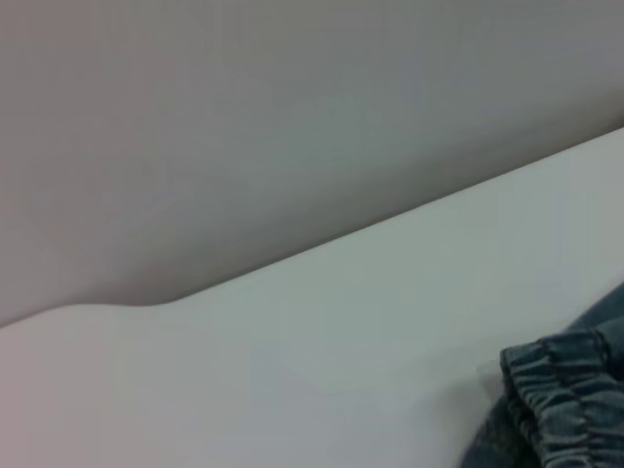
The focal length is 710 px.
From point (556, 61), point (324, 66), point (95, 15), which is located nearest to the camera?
point (95, 15)

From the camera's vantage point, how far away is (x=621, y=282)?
0.364m

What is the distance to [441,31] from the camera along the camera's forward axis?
0.362m

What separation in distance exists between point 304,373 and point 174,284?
0.099m

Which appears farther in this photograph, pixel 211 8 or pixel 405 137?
pixel 405 137

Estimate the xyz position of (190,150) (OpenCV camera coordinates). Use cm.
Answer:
(-5.7, -3.9, 33.6)

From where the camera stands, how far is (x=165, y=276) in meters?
0.383

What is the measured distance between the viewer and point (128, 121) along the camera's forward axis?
12.23 inches

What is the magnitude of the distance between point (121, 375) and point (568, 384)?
19.9 centimetres

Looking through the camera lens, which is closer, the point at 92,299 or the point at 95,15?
the point at 95,15

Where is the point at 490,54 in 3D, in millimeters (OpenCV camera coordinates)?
(97, -97, 390)

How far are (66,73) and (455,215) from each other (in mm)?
219

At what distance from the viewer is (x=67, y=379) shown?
1.106ft

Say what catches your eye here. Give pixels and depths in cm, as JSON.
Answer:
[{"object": "puckered waist", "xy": [572, 425], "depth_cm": 26.4}]

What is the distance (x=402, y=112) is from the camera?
1.266ft

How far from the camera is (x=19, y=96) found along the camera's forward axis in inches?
11.07

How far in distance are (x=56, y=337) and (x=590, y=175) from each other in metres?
0.308

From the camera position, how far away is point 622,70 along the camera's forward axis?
455 mm
